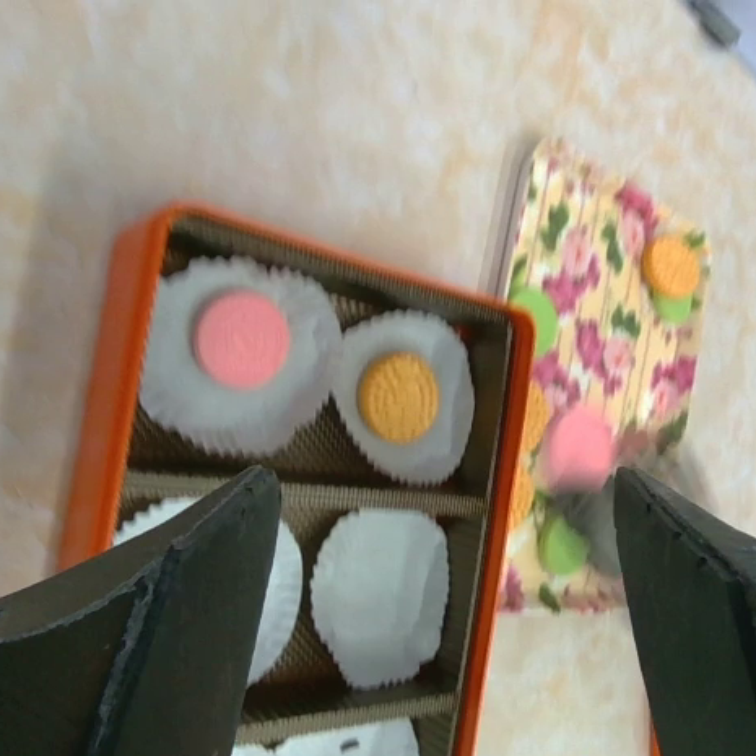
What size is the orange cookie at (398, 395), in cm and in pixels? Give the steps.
Actual size ≈ 4.8 cm
Opposite edges: (398, 351), (398, 443)
Apparent size = 443 − 351 = 92 px
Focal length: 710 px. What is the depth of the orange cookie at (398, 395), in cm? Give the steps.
Depth = focal length × actual size / apparent size = 710 × 4.8 / 92 = 37.0 cm
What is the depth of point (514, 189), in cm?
44.1
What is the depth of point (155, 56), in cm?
30.2
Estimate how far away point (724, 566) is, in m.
0.09
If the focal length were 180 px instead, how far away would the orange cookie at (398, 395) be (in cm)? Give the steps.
Depth = focal length × actual size / apparent size = 180 × 4.8 / 92 = 9.4 cm
